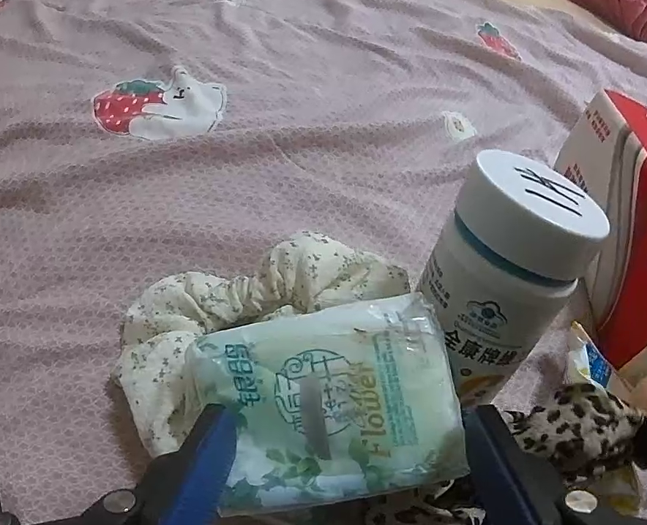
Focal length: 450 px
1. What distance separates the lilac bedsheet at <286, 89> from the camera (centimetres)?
30.8 cm
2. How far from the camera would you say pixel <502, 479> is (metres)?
0.084 m
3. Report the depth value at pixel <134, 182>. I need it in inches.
8.2 in
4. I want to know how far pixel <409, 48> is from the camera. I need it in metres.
0.390 m
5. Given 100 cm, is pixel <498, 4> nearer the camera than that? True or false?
True
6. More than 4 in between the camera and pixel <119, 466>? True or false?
True
